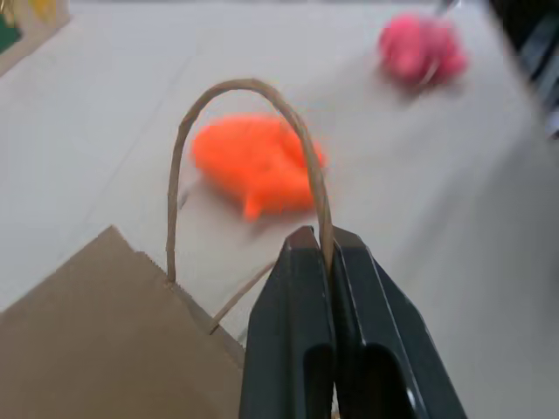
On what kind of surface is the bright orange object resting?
On a white surface
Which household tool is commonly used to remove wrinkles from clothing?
An iron
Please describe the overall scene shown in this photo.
A dark gripper is closed around the twisted handle of a brown paper bag above a white surface. Behind it, out of focus, lie a bright orange object and a smaller pink object. A partly visible item with some green on it appears in the upper left corner.
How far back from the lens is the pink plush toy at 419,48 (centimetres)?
36.4 centimetres
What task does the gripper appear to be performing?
Grasping a paper bag by its handle
